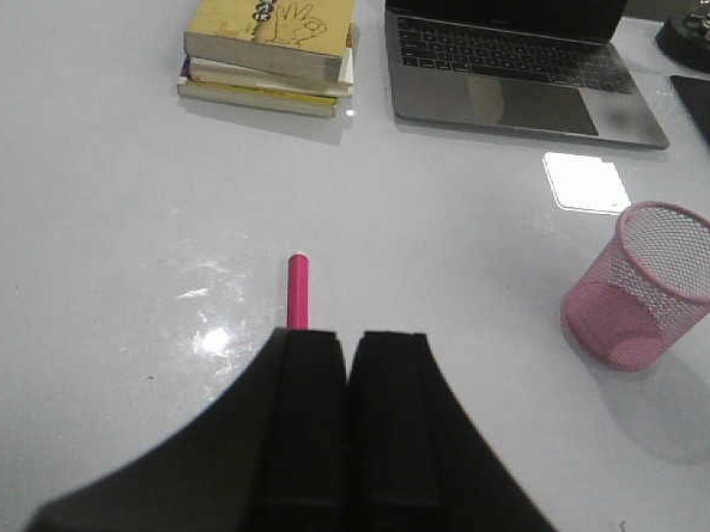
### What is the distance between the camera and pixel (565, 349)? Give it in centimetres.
45.7 centimeters

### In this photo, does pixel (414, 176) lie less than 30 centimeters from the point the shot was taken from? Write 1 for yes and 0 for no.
0

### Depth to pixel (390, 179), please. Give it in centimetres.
54.2 centimeters

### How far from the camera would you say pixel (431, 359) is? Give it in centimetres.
10.7 centimeters

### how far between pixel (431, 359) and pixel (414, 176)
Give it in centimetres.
45.7 centimeters

